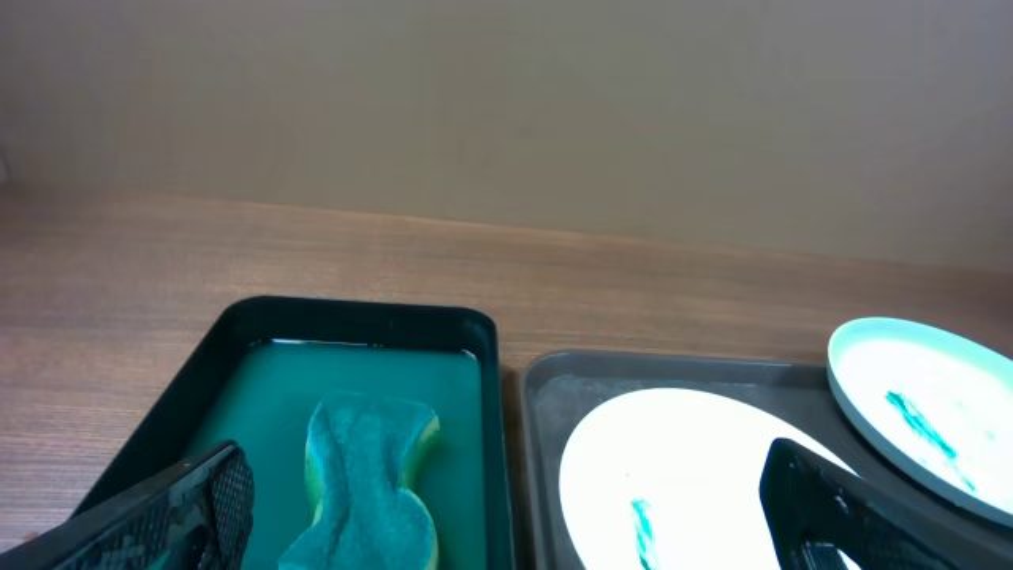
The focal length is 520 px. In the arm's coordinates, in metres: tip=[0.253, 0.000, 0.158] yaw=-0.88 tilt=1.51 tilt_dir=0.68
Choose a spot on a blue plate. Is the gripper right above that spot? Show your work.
Blue plate: at (928, 402)
Spot straight below the gripper: below the picture
Offset right in the picture ≈ 0.336 m
Offset up in the picture ≈ 0.224 m
Picture right, in the arm's axes = (cos(yaw), sin(yaw)) = (cos(-0.88), sin(-0.88)) = (0.637, -0.771)
Picture up, in the arm's axes = (-sin(yaw), cos(yaw)) = (0.771, 0.637)
Move = offset right · picture right + offset up · picture up = 0.336 · (0.637, -0.771) + 0.224 · (0.771, 0.637) = (0.387, -0.116) m
Target = tip + move = (0.253, 0.000) + (0.387, -0.116) = (0.640, -0.116) m
Distance to move = √(0.387² + (-0.116)²) = 0.404 m
Lined up (within 0.02 m)? 0.404 ≥ 0.02, so no
